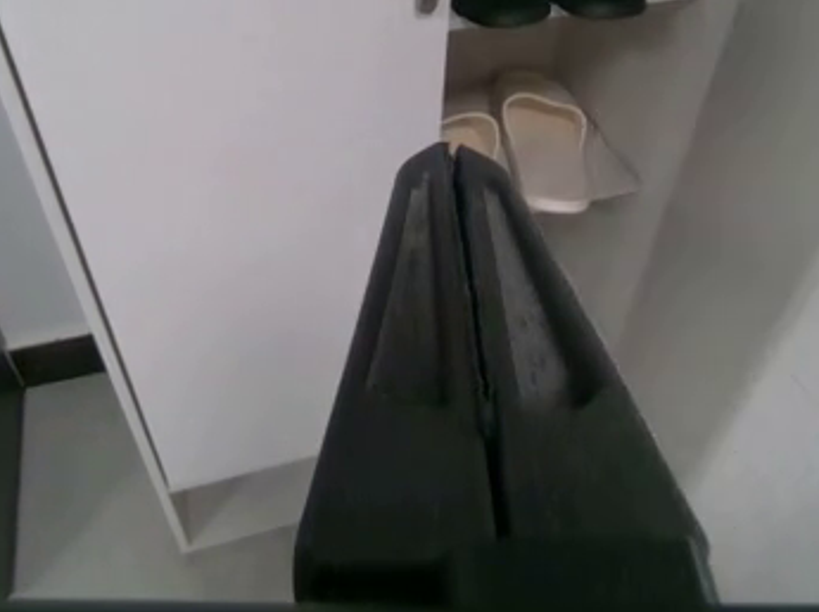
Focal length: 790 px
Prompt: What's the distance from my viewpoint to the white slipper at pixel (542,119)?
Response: The camera is 78.0 cm from the white slipper at pixel (542,119).

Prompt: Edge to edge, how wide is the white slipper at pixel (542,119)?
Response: Close to 8.2 cm.

